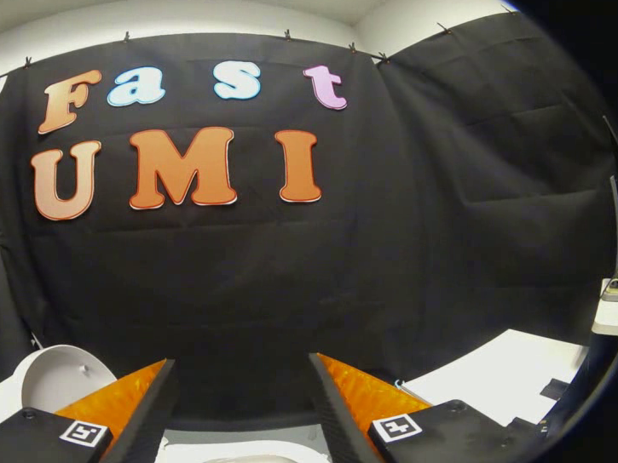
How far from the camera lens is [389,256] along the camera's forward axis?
1.196 metres

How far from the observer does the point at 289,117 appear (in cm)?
110.4

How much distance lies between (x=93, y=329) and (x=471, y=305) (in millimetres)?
1607

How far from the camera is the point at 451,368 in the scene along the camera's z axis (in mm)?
480

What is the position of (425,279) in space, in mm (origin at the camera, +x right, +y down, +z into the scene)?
(564, 243, 1228)

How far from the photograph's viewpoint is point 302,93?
114.5 centimetres

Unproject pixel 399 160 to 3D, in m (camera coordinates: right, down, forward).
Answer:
(0.446, -0.387, 1.257)

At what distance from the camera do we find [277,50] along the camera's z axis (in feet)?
3.722

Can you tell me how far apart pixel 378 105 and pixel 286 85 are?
0.487m

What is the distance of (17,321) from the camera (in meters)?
0.559

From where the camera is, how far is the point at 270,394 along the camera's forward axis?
1.007 metres

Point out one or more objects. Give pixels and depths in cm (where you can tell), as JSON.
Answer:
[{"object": "white lid", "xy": [66, 377]}, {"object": "black cloth wall", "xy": [236, 291], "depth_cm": 96.4}]

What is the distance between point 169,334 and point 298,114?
3.811 ft

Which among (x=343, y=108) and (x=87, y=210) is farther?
(x=343, y=108)

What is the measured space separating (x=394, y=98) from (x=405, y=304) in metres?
1.201

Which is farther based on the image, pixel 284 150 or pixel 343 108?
pixel 343 108

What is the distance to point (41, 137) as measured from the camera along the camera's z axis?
689 millimetres
